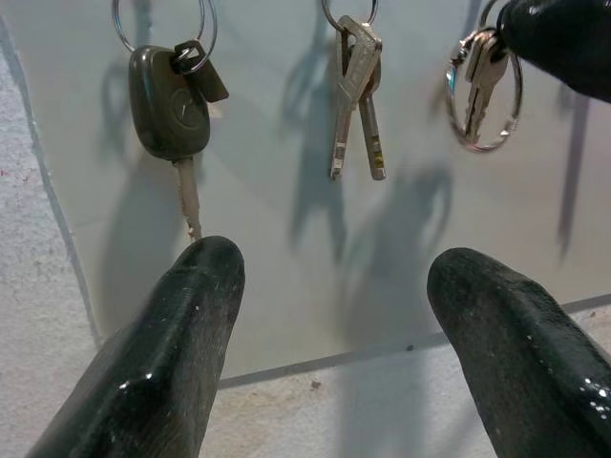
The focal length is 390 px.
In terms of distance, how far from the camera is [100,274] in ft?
0.548

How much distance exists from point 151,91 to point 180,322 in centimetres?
8.6

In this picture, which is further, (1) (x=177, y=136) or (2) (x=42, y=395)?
(2) (x=42, y=395)

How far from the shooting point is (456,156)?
184 mm

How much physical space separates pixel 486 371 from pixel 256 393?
0.156m

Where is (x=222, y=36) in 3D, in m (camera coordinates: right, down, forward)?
(-0.033, -0.073, 0.146)

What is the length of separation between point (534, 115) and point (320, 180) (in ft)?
0.357

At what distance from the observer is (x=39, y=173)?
150 mm

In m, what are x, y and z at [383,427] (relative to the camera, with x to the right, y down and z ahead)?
(0.045, 0.121, 0.238)

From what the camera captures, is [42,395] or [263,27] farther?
[42,395]

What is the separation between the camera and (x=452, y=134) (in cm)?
17.9

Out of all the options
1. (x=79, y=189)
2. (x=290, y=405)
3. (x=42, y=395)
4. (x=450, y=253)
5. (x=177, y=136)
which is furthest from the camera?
(x=290, y=405)

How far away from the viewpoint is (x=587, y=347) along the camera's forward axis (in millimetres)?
61

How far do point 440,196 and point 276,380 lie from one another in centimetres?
12.8

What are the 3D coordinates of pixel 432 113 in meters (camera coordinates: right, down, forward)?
(0.055, -0.052, 0.173)

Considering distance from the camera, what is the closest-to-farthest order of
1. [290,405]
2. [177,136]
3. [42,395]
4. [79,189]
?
[177,136], [79,189], [42,395], [290,405]

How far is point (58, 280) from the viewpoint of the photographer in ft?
0.542

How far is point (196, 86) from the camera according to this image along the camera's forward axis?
5.34 inches

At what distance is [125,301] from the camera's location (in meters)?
0.173

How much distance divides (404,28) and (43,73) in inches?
5.47

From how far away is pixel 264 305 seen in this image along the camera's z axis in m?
0.188

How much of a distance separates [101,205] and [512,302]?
15.1 cm
